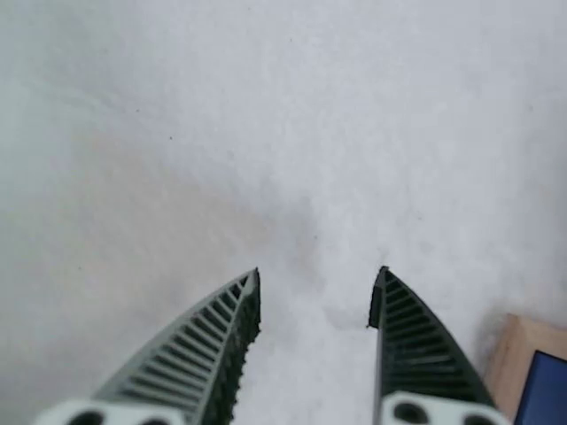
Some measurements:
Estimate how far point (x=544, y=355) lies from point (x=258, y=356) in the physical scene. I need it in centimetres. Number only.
9.5
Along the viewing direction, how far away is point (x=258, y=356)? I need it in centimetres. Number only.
14.5
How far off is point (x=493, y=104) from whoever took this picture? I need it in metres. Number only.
0.151
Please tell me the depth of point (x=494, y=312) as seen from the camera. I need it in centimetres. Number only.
14.7
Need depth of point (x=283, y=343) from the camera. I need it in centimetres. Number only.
14.5
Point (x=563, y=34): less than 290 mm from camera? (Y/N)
Y.
